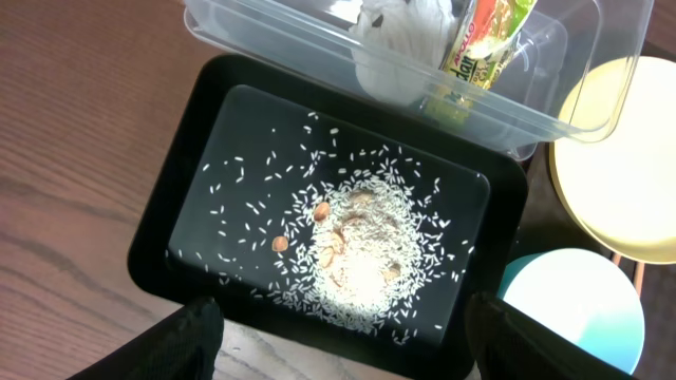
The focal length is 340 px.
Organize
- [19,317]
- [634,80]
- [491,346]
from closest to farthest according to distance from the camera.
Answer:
[491,346] → [19,317] → [634,80]

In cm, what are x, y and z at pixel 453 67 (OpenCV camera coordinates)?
(9.4, -10.3, 28.4)

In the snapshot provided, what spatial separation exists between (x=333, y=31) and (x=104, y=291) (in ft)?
0.88

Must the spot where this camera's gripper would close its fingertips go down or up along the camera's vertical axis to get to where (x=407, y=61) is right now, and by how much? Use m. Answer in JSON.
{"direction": "up", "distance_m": 0.109}

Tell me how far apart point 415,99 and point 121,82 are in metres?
0.24

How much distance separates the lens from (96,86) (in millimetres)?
285

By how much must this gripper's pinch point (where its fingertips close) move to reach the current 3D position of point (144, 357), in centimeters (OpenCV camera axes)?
(-3.6, -0.2, -3.1)

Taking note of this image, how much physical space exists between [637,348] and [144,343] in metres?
0.35

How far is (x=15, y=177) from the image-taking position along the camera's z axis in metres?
0.28

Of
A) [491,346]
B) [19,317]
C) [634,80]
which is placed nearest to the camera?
[491,346]

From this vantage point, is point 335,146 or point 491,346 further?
point 335,146

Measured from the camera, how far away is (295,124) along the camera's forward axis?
0.29 m

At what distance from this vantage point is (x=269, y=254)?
288 mm

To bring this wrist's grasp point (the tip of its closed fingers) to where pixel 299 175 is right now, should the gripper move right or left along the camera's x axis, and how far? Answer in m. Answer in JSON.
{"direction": "left", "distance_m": 0.034}

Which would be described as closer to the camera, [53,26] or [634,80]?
[53,26]

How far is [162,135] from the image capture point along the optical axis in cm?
28.7

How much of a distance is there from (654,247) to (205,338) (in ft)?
1.27

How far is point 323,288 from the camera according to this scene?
0.29 m

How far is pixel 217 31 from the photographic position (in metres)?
0.27

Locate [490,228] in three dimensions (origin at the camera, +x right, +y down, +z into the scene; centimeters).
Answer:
(13.1, 3.3, 30.0)

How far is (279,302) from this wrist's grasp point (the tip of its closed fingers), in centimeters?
20.7

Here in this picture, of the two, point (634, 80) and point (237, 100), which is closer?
point (237, 100)

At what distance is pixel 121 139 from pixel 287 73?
5.99 inches

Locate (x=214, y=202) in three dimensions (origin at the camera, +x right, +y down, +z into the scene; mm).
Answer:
(-105, 9, 286)

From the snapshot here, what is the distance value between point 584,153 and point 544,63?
0.297ft

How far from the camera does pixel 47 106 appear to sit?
0.28 m

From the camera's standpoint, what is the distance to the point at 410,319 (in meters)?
0.30
